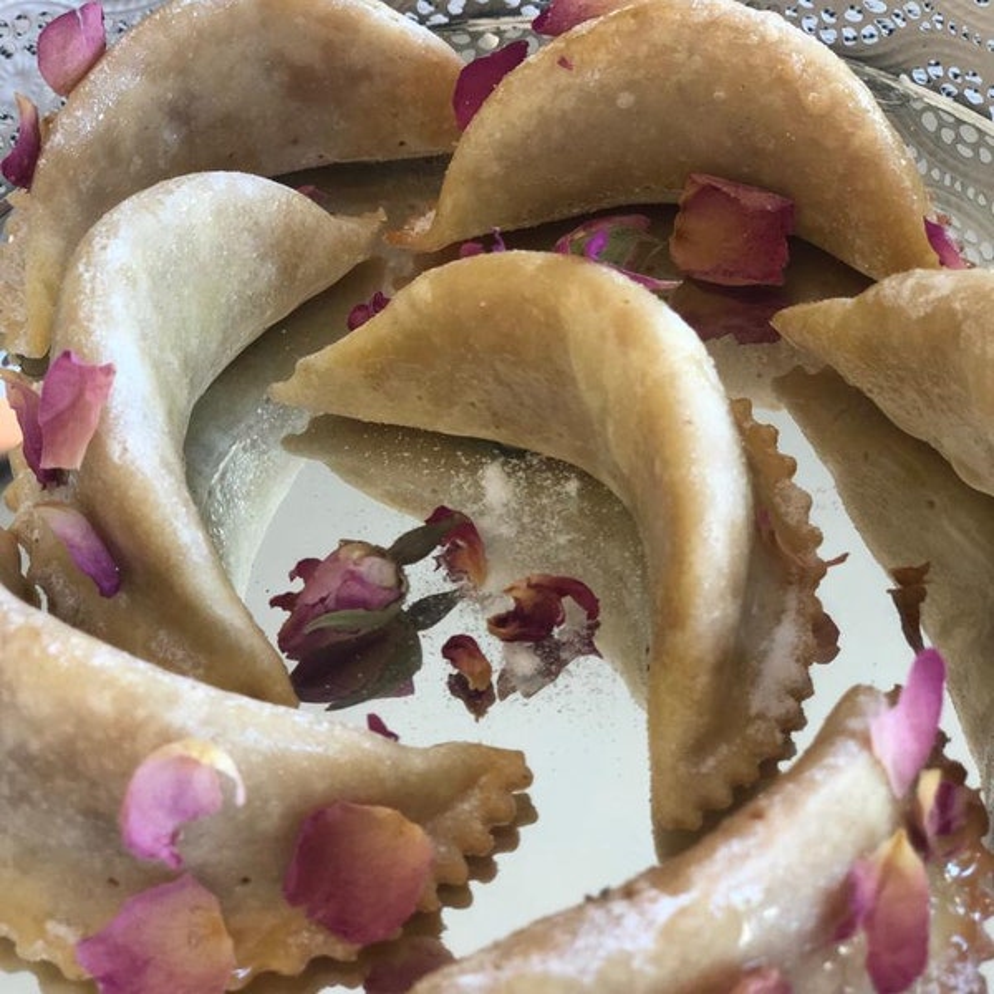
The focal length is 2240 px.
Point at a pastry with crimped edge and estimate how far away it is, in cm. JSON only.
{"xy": [166, 361], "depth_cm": 33.8}
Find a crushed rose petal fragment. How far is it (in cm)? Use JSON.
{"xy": [358, 870], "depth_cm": 28.4}
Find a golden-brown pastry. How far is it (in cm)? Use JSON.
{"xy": [625, 436], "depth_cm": 31.4}
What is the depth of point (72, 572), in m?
0.323
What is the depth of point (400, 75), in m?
0.382
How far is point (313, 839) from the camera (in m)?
0.284
